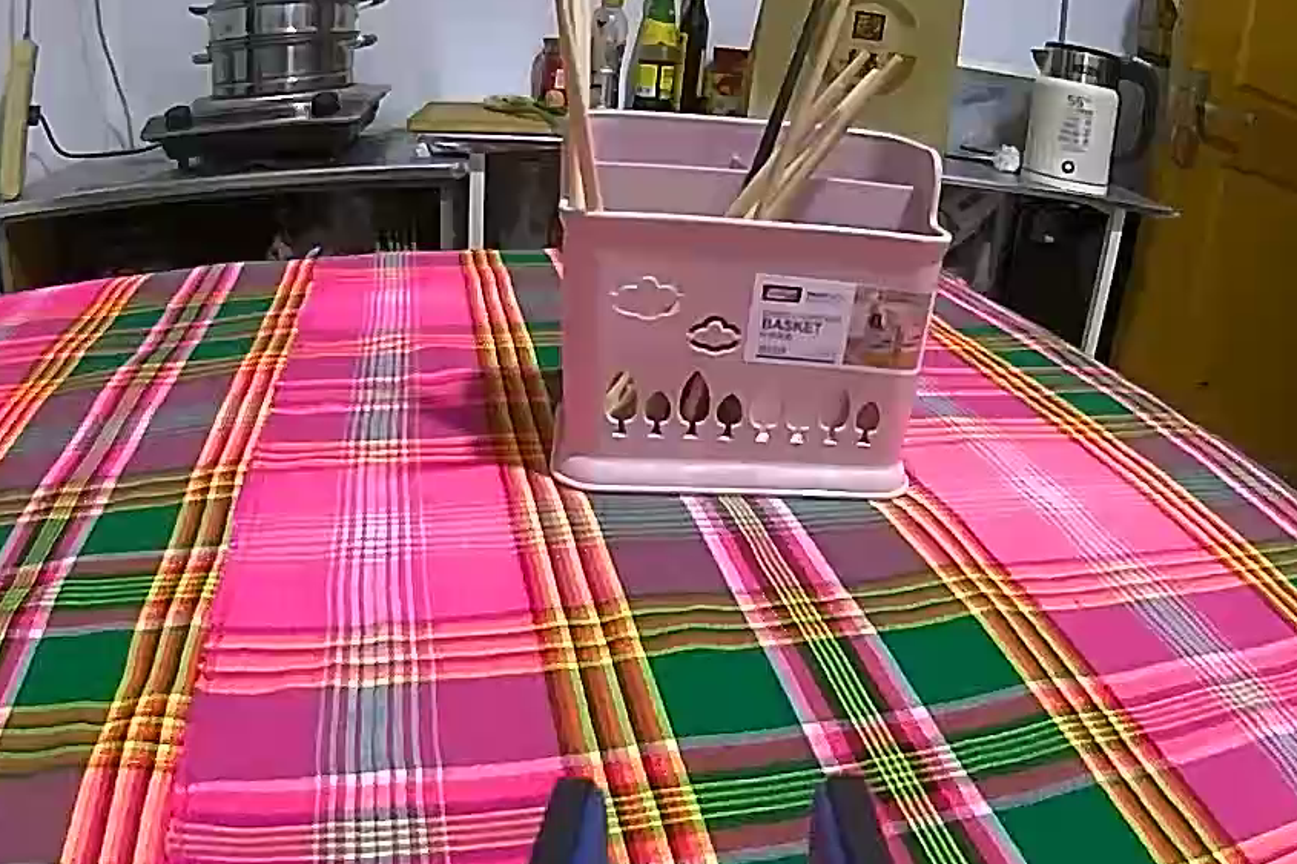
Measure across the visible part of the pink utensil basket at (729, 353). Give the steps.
Real span: about 13.7 cm
Edge pixels: (563, 299), (928, 313)
Span in pixels = sqrt((928 - 563)^2 + (313 - 299)^2) = 365 px
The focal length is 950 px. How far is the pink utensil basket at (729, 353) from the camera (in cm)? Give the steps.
Distance from the camera = focal length * real span / span in pixels = 950 * 13.7 / 365 = 35.7 cm
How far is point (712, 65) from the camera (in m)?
1.512
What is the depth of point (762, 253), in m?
0.325
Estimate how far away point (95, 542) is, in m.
0.300
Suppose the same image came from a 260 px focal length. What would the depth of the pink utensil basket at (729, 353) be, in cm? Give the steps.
Distance from the camera = focal length * real span / span in pixels = 260 * 13.7 / 365 = 9.8 cm
